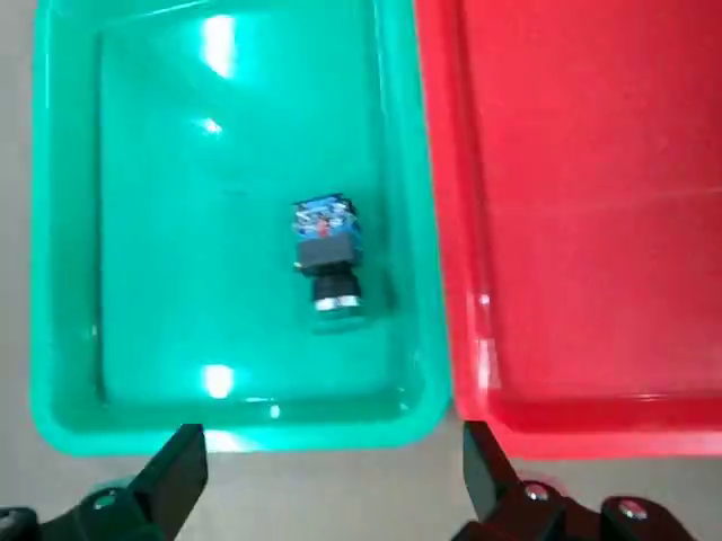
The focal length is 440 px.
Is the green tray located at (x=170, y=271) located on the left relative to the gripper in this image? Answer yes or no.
yes
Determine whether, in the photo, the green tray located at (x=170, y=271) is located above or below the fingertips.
above
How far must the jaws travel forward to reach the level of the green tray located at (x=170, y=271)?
about 14.8 cm
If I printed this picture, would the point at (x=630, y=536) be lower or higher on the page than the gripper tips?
lower
